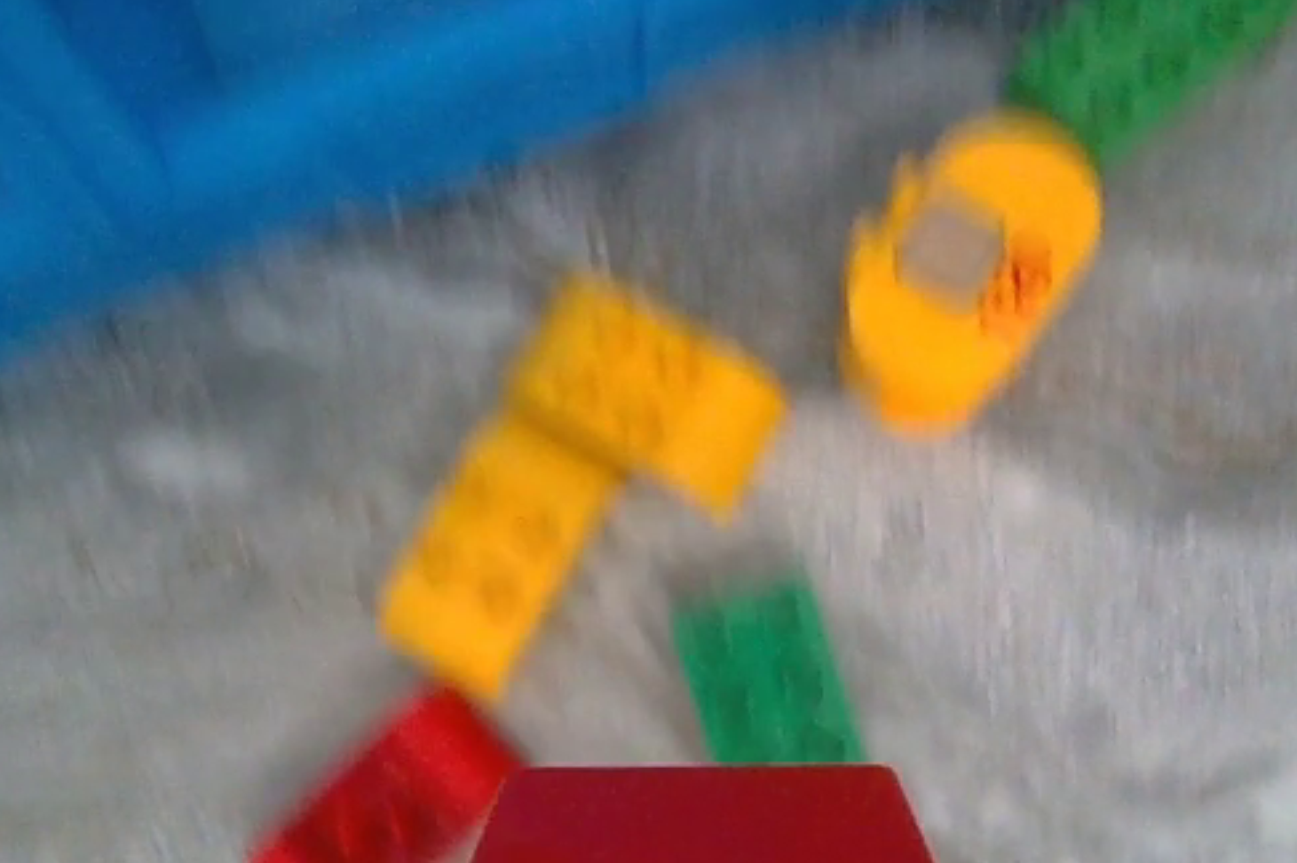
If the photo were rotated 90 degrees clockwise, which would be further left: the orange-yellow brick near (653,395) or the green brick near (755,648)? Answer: the green brick
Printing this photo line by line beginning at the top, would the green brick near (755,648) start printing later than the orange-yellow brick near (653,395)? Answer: yes
